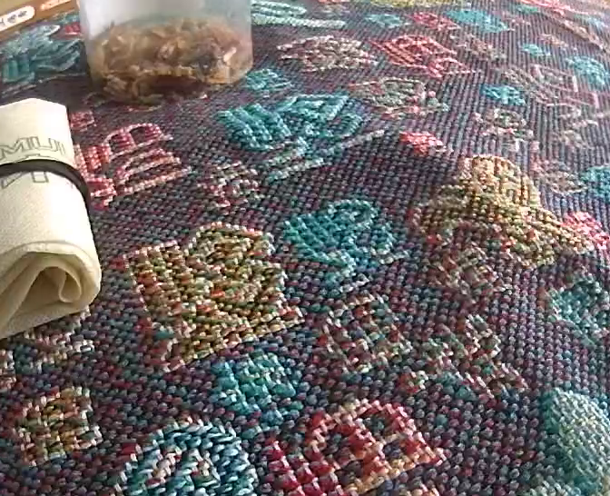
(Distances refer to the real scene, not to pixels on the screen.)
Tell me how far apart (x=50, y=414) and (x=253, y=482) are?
5.6 cm

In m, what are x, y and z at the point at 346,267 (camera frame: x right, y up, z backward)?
(0.012, -0.006, -0.165)

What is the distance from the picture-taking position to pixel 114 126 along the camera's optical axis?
237 millimetres

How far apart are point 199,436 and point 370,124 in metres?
0.15

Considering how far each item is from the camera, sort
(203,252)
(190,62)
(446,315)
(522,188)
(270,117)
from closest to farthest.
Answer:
(446,315) < (203,252) < (522,188) < (270,117) < (190,62)

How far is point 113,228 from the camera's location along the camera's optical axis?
0.18 metres

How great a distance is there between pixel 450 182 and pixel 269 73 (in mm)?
124

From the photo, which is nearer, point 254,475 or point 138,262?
point 254,475

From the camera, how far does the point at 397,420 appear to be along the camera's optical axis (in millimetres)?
127

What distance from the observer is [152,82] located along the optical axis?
24.7cm

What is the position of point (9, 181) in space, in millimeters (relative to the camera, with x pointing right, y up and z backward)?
(-87, 24, -152)

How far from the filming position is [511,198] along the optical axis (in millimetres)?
187

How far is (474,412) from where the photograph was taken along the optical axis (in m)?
0.13

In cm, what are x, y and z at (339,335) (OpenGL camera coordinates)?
(0.9, -2.3, -14.7)

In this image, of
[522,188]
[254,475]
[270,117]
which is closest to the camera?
[254,475]

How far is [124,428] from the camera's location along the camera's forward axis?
0.411ft

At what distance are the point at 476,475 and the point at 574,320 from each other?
0.206 ft

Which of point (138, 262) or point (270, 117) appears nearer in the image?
point (138, 262)

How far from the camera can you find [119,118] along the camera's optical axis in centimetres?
24.2

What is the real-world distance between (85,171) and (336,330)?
12.4 cm

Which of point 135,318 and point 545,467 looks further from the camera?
point 135,318

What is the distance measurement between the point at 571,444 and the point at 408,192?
0.10m

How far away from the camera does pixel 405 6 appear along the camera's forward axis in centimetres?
35.7
